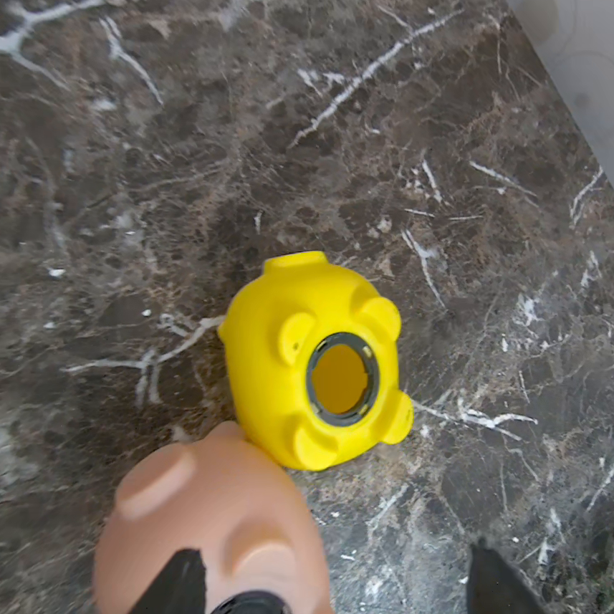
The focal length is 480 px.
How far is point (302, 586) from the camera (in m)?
0.218
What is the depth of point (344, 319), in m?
0.258
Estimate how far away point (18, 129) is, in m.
0.308
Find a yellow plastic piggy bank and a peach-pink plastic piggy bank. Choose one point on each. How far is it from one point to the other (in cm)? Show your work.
Yellow plastic piggy bank: at (309, 328), depth: about 24.0 cm
Peach-pink plastic piggy bank: at (209, 495), depth: about 21.2 cm
Offset across the image: about 8.0 cm
Depth offset = 24.0 - 21.2 = 2.8 cm
Straight-line distance = sqrt(offset across the image^2 + depth offset^2) = sqrt(8.0^2 + 2.8^2) = 8.5 cm
